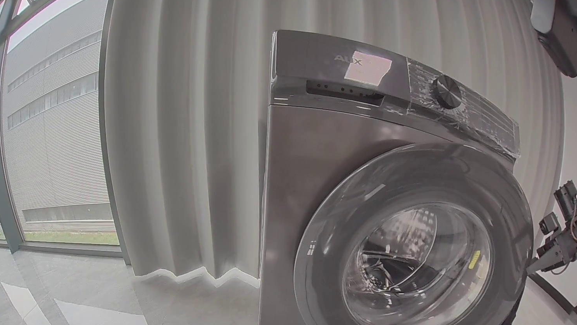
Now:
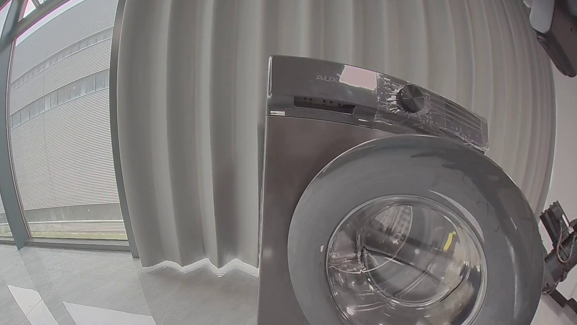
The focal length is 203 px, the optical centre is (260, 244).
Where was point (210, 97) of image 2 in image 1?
[205, 90]
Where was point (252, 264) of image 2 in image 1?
[252, 274]
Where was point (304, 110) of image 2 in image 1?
[317, 99]
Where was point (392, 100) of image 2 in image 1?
[427, 92]
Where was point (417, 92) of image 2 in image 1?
[453, 85]
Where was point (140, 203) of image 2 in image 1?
[130, 208]
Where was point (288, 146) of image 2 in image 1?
[297, 146]
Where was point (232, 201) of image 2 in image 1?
[230, 206]
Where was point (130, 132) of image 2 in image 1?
[118, 130]
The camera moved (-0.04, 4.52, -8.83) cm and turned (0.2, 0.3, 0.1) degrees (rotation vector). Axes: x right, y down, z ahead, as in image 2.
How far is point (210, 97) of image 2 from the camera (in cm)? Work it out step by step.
Match in image 1: (205, 90)
Lens distortion: too large to triangulate
Estimated depth: about 71.6 cm
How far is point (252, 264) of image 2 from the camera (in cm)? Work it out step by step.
Match in image 1: (252, 274)
Lens distortion: small
Corrected for the turn = (252, 274) rotated by (-0.2, -0.3, -0.1) degrees = (251, 275)
Disparity in y = 275 - 264 = 11 px
Pixels from centre = 275 - 244 = 31 px
Depth = (focal length * move down - pixels from centre * move ahead) / disparity = (203 * 4.52 - 31 * (-8.83)) / 11 = (917.56 - (-273.73)) / 11 = 1191.29 / 11 = 108.3 cm
